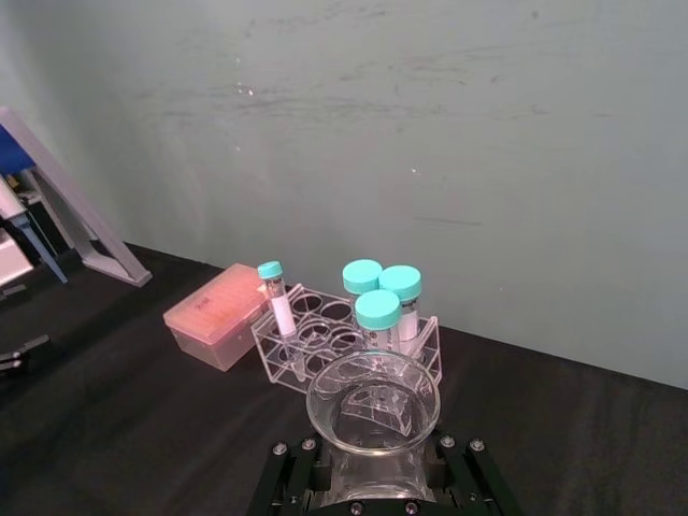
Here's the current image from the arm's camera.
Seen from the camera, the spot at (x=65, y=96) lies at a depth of 1.154 meters.
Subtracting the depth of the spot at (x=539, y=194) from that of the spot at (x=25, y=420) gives -0.155 meters.
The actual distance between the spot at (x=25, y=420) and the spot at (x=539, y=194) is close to 0.689 meters.
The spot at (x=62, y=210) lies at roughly 0.657 meters from the camera.
